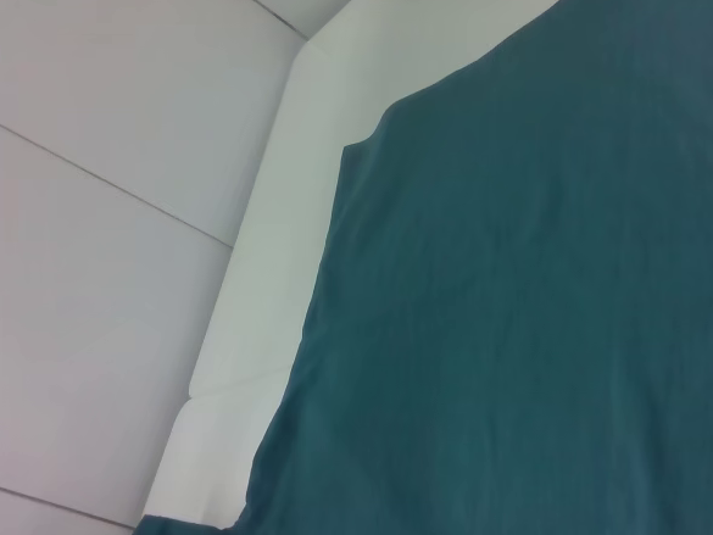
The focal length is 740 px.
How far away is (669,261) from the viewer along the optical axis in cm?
40.0

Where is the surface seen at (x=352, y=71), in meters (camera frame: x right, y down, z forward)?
(-0.004, -0.250, 0.947)

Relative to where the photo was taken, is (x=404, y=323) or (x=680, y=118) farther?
(x=404, y=323)

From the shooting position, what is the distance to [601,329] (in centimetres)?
41.7

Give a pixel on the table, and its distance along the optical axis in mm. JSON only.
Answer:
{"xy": [272, 228], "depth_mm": 922}

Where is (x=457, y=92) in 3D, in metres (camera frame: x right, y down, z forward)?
(0.093, -0.161, 0.678)

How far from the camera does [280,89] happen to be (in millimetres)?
1130

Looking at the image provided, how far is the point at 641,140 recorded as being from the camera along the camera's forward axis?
1.511 feet

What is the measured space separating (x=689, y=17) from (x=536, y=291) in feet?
0.663

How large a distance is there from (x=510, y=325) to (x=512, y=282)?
3.4 centimetres

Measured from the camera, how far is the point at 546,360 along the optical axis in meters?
0.440

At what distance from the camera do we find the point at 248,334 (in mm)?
832

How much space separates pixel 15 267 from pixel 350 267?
0.410m

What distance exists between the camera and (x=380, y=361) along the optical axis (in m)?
0.586

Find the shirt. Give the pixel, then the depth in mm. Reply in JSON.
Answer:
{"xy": [528, 325], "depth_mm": 466}

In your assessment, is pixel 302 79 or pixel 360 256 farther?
pixel 302 79

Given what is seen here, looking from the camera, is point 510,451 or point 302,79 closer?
point 510,451

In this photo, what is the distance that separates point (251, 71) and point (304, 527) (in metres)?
0.739

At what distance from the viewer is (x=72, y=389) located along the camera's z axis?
2.803 feet
